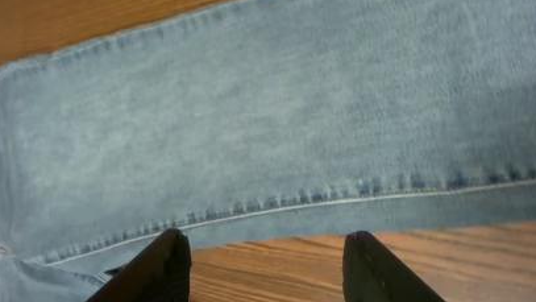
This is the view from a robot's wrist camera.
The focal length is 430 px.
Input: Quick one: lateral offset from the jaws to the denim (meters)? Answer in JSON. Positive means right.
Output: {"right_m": 0.098}
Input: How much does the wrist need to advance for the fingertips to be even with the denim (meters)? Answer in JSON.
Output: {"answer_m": 0.148}
